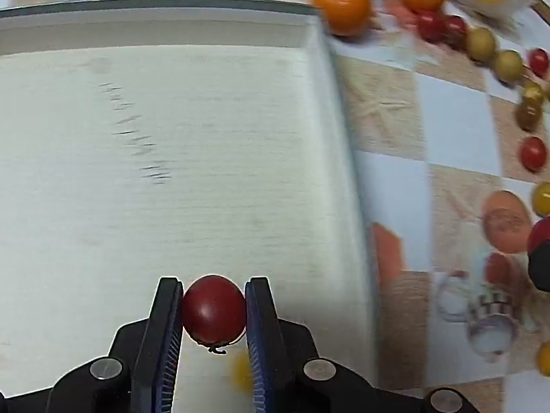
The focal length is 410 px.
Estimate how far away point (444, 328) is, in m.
0.190
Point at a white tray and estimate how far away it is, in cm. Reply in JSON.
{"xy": [102, 142], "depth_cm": 19.8}
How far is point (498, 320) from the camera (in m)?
0.194
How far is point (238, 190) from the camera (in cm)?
19.8
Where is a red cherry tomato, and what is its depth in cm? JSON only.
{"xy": [213, 309], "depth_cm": 11.1}
